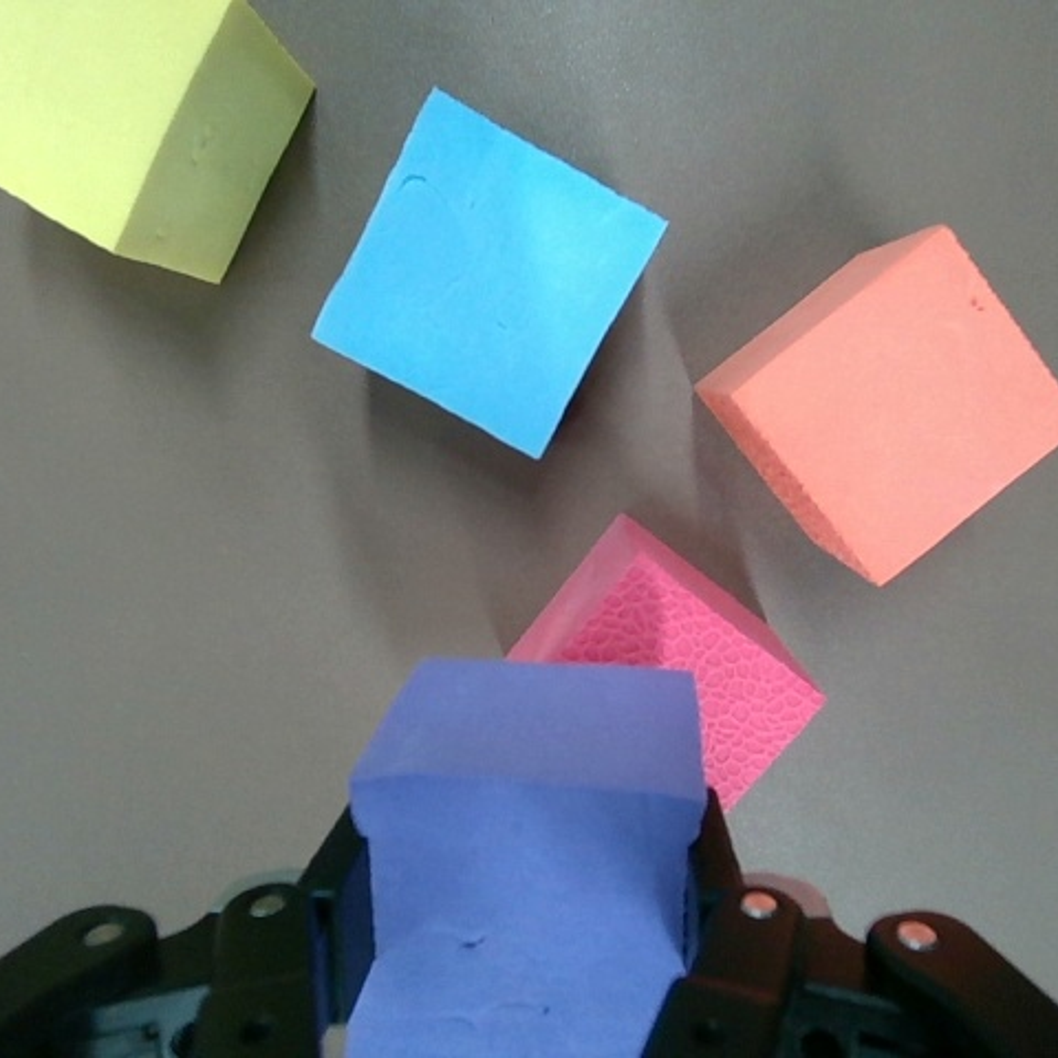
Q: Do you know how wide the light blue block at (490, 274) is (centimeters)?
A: 5.8 centimeters.
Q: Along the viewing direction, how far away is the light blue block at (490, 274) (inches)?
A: 7.5 inches.
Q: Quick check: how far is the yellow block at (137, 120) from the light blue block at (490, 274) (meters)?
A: 0.081 meters.
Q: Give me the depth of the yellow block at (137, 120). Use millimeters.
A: 182 millimeters.
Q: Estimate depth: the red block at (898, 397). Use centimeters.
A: 19.8 centimeters.
